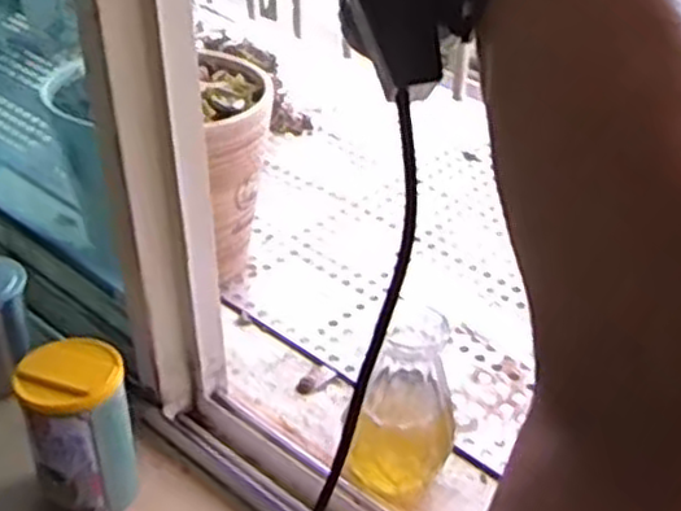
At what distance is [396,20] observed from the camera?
0.937 ft

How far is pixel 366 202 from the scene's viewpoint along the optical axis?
1.090m

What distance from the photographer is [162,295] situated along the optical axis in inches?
25.83

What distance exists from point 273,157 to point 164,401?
54.4 cm

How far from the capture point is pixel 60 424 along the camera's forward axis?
0.576m

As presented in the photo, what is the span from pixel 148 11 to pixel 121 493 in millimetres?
328

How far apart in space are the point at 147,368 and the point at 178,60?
0.811 feet

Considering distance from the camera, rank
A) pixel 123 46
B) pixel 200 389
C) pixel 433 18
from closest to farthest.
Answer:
pixel 433 18 < pixel 123 46 < pixel 200 389

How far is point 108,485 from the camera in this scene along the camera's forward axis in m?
0.618

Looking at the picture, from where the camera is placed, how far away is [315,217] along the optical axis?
105.2cm

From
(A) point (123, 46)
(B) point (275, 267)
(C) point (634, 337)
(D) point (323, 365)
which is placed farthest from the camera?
(B) point (275, 267)

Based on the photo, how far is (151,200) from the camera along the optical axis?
60.9 centimetres

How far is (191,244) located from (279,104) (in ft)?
2.274

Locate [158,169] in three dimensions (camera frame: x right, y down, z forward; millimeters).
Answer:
(-119, -57, 600)

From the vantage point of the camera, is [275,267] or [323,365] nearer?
[323,365]

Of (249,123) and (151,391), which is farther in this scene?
(249,123)

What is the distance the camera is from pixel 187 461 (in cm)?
67.3

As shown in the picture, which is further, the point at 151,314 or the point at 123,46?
the point at 151,314

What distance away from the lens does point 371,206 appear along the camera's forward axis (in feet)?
3.556

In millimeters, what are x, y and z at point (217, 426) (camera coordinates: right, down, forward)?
(-98, 138, 717)

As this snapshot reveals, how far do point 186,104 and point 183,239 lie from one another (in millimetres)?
103

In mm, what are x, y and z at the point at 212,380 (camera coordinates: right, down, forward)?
(-105, 105, 741)

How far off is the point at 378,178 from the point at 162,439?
551mm
